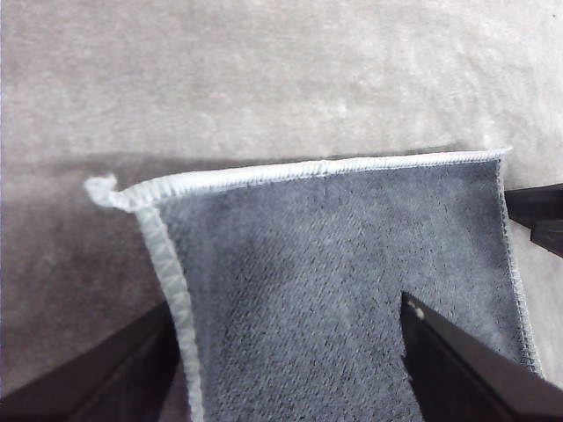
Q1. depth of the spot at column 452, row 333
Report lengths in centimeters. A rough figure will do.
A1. It's roughly 10 centimeters from the lens.

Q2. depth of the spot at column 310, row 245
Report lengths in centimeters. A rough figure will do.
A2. It's roughly 17 centimeters from the lens.

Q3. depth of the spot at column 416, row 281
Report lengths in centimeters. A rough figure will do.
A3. It's roughly 21 centimeters from the lens.

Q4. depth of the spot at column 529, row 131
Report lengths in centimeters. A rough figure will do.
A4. It's roughly 31 centimeters from the lens.

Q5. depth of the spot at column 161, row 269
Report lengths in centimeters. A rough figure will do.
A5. It's roughly 12 centimeters from the lens.

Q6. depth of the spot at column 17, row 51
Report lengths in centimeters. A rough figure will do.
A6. It's roughly 12 centimeters from the lens.

